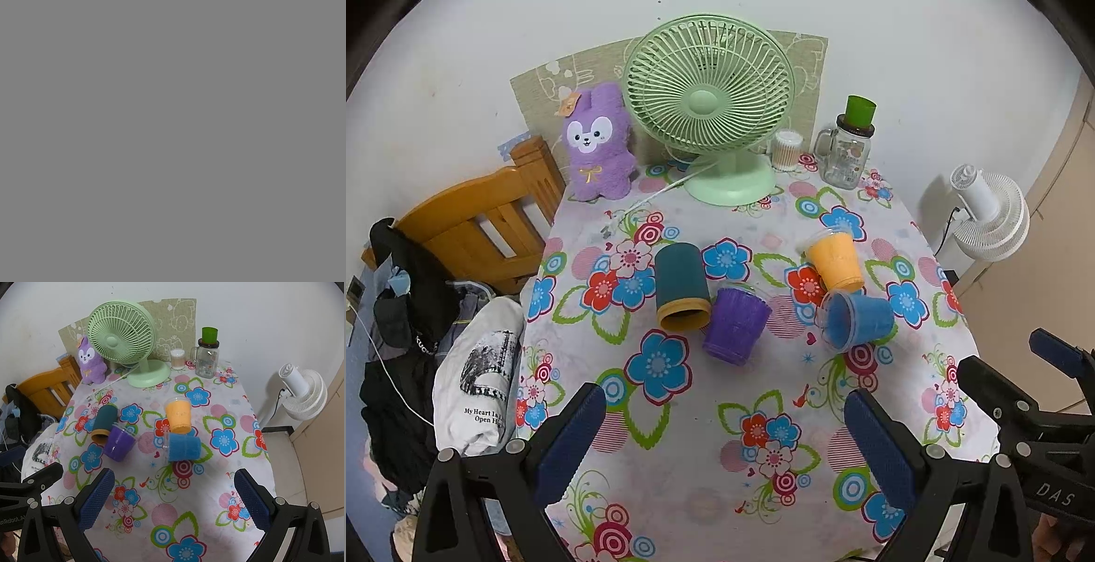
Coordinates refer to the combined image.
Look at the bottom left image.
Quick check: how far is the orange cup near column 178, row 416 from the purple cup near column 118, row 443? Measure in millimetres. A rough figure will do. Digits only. 162
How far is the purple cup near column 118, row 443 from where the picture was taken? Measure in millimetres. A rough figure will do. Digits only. 329
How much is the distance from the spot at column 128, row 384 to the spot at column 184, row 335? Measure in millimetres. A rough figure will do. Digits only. 305
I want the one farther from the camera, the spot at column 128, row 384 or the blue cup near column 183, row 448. spot at column 128, row 384
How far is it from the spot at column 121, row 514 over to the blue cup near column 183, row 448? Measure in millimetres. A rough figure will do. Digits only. 218
